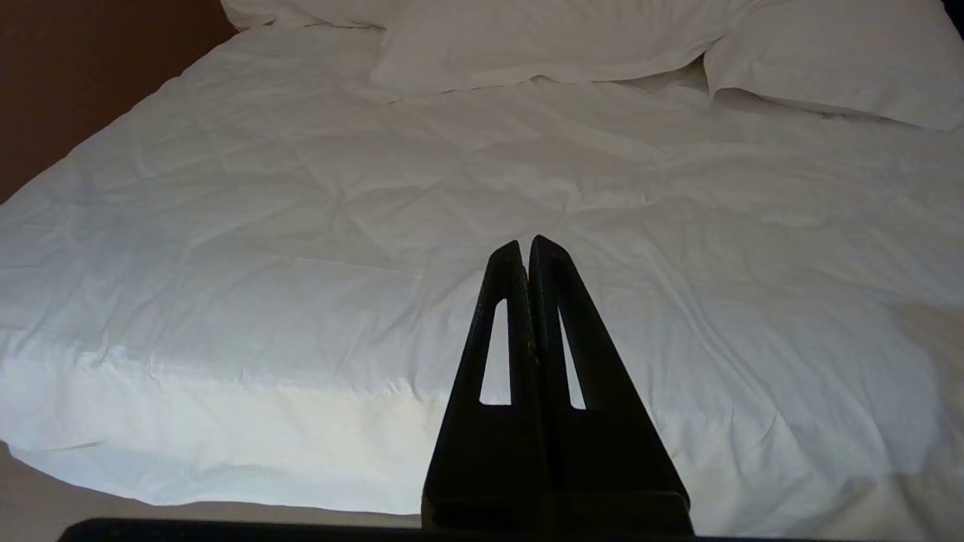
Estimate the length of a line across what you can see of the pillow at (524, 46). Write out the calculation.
True size ≈ 59.8 cm
Edges: (383, 46), (708, 46)
Size in the image = 708 − 383 = 325 px
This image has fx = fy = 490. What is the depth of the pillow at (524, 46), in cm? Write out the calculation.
Depth = focal length × true size ÷ size in the image = 490 × 59.8 ÷ 325 = 90.2 cm
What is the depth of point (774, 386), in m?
0.47
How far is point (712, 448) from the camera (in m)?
0.47
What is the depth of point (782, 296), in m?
0.53
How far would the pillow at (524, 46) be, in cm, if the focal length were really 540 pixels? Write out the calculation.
Depth = focal length × true size ÷ size in the image = 540 × 59.8 ÷ 325 = 99.4 cm
